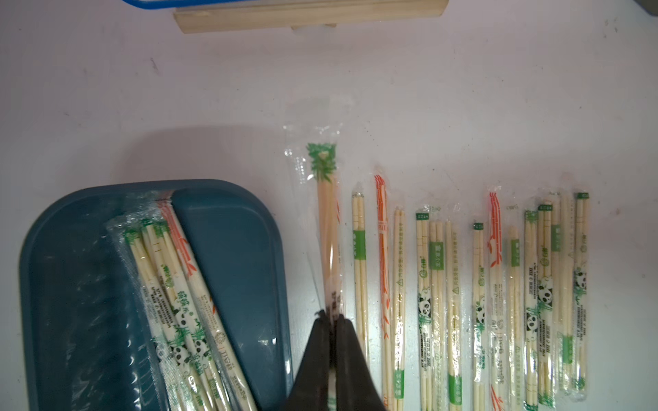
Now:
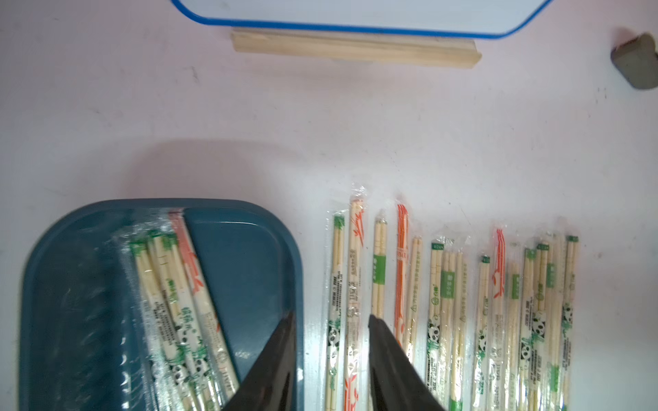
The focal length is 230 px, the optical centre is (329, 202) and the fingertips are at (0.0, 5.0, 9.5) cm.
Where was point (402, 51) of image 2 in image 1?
[357, 7]
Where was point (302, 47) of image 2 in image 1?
[248, 18]
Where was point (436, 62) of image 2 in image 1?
[396, 11]
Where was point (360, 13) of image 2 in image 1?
out of view
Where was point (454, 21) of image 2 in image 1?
out of view
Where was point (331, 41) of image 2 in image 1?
[277, 7]
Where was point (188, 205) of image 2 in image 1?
[171, 188]
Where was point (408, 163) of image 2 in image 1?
[383, 130]
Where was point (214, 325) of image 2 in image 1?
[209, 307]
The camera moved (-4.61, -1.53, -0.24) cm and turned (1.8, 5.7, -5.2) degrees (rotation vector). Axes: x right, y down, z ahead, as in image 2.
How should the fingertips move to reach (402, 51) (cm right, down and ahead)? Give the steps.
Same point in image 1: (357, 7)
Lens distortion: small
With the camera's turn undone = (357, 7) rotated by (-1.8, -5.7, 5.2) degrees = (350, 23)
Shift in x = 350 - 402 = -52 px
Pixels from centre = 350 - 329 = 21 px
Depth = (focal length * move right - pixels from centre * move ahead) / shift = (230 * (-4.61) - 21 * (-0.24)) / (-52) = (-1060.3 - (-5.04)) / (-52) = -1055.26 / (-52) = 20.3 cm
Right of the camera ~ 6.5 cm
Down from the camera ~ -12.5 cm
Offset = (right, down, depth) - fingertips = (6.5, -12.5, 20.3) - (0.0, 5.0, 9.5) = (6.5, -17.5, 10.8) cm
Between the fingers? no
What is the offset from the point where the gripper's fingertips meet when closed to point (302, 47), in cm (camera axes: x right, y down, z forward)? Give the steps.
Same point in image 1: (248, 18)
Lens distortion: small
With the camera's turn undone = (248, 18) rotated by (-1.8, -5.7, 5.2) degrees = (241, 15)
Shift in x = 241 - 302 = -61 px
Pixels from centre = 241 - 329 = -88 px
Depth = (focal length * move right - pixels from centre * move ahead) / shift = (230 * (-4.61) - (-88) * (-0.24)) / (-61) = (-1060.3 - 21.12) / (-61) = -1081.42 / (-61) = 17.7 cm
Right of the camera ~ -2.1 cm
Down from the camera ~ -11.2 cm
Offset = (right, down, depth) - fingertips = (-2.1, -11.2, 17.7) - (0.0, 5.0, 9.5) = (-2.1, -16.2, 8.2) cm
Between the fingers? no
